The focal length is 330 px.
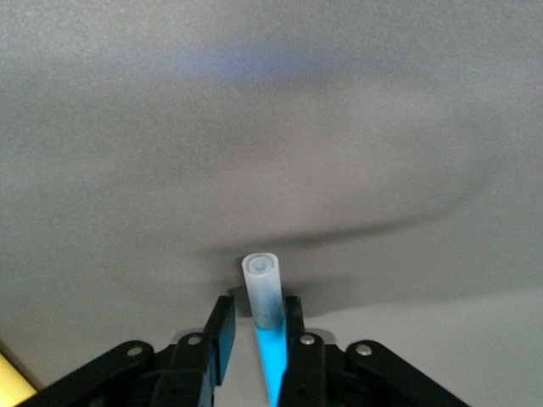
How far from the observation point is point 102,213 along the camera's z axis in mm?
132

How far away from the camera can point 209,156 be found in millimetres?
119

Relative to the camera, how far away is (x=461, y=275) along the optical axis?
152 millimetres

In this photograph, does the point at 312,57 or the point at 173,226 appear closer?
the point at 312,57

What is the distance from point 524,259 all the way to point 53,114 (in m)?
0.199

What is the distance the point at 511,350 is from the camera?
0.605ft

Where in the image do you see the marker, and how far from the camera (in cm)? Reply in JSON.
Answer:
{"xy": [261, 284], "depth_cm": 13.6}

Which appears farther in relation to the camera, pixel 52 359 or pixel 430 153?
pixel 52 359

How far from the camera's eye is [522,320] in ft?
0.558

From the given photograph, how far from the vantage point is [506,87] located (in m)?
0.106

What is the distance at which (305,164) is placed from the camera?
0.121 metres

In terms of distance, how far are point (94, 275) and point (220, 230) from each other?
0.066 meters

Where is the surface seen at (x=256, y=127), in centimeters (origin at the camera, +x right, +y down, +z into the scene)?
(-0.6, -2.7, 11.3)

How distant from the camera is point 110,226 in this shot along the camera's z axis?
0.135m

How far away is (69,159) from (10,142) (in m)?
0.020

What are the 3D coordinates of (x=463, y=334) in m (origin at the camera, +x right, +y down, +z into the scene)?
(0.103, 0.070, 0.176)

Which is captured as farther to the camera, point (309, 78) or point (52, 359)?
point (52, 359)

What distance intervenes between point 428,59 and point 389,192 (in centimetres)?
4.8
